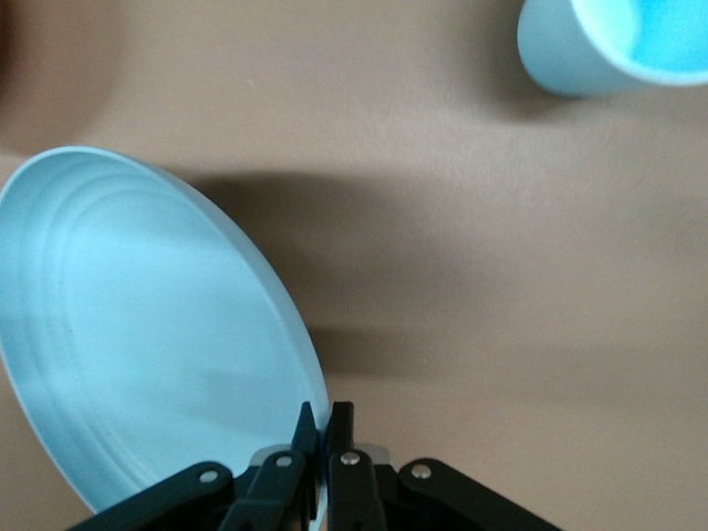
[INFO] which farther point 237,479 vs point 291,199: point 291,199
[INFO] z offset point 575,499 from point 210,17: 46mm
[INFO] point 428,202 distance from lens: 221mm
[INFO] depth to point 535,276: 226mm
